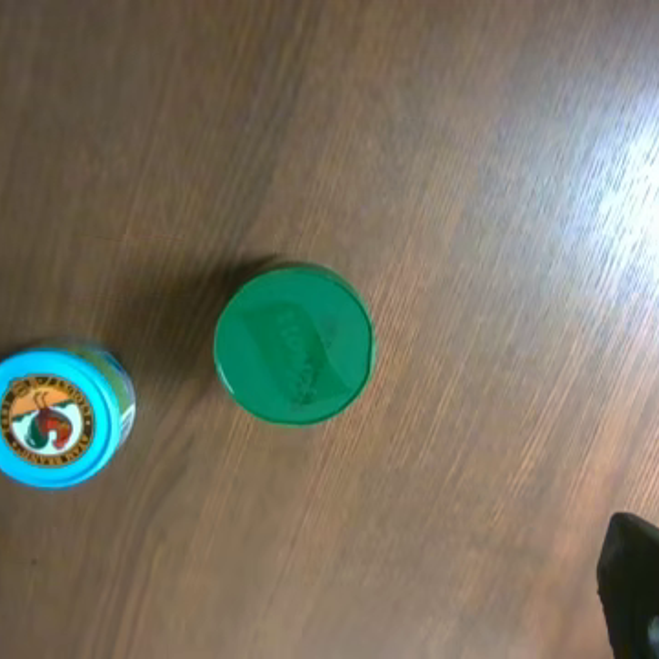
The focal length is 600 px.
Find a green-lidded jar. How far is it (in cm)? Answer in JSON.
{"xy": [295, 337], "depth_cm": 23.8}
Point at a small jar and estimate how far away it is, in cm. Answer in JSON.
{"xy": [55, 394], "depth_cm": 29.7}
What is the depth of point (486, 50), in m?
0.30
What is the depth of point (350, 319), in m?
0.24
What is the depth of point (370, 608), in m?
0.35
